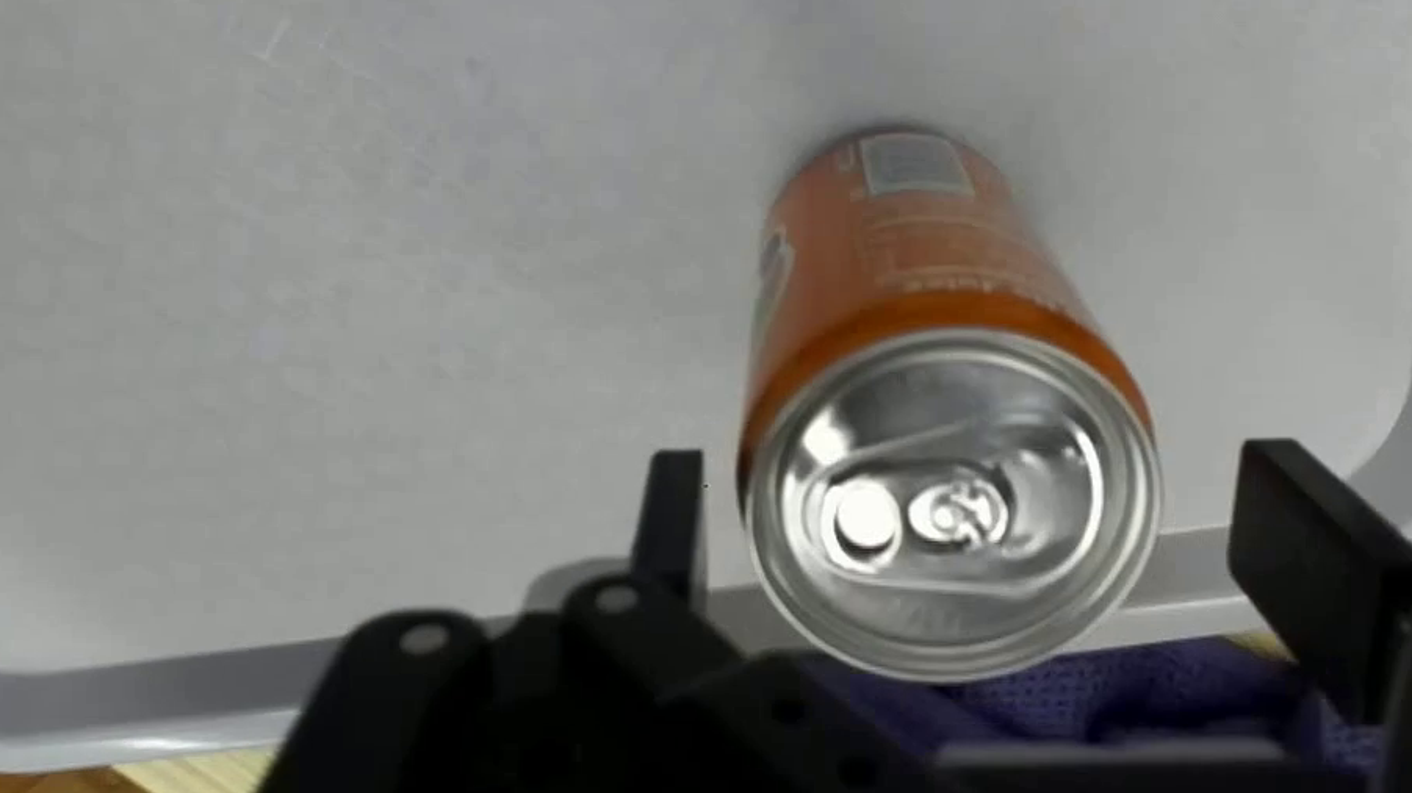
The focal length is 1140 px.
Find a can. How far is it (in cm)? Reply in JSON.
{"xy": [947, 459], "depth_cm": 14.6}
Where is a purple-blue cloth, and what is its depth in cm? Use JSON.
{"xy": [1206, 688], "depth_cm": 28.4}
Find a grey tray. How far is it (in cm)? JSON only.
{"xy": [280, 125], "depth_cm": 23.4}
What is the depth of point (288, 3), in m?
0.223
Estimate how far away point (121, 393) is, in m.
0.261
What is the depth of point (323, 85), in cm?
23.0
